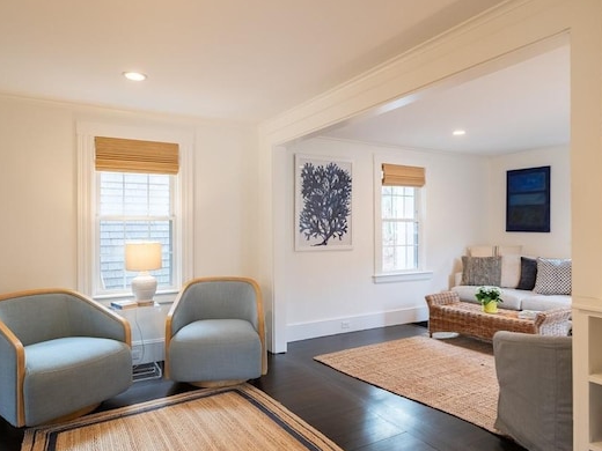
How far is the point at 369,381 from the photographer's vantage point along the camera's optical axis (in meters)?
3.43

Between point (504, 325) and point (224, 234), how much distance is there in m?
3.03

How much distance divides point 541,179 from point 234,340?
479cm

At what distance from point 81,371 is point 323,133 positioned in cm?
267

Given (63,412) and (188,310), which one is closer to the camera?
(63,412)

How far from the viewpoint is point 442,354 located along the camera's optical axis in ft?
13.6

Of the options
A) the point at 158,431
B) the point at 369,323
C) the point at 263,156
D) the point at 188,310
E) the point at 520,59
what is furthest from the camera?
the point at 369,323

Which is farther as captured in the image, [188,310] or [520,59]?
[188,310]

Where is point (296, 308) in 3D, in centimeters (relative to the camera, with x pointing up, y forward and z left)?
(-96, 468, 5)

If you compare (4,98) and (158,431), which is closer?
(158,431)

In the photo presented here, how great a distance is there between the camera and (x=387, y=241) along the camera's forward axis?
5.55 meters

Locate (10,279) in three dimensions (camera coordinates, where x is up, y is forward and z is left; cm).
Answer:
(-45, 331, 244)

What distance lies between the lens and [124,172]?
3.80 metres

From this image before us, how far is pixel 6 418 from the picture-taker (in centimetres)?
245

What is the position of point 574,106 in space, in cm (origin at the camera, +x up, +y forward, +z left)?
(51, 181, -118)

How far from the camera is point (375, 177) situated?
5315 mm

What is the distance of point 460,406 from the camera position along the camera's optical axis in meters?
2.95

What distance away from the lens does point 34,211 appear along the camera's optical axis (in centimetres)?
340

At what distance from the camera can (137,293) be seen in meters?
3.50

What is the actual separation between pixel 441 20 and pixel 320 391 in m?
2.68

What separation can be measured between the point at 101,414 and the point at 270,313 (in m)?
1.87

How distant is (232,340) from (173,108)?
2.18 m

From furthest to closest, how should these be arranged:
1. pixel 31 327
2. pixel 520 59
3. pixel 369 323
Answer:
pixel 369 323, pixel 31 327, pixel 520 59
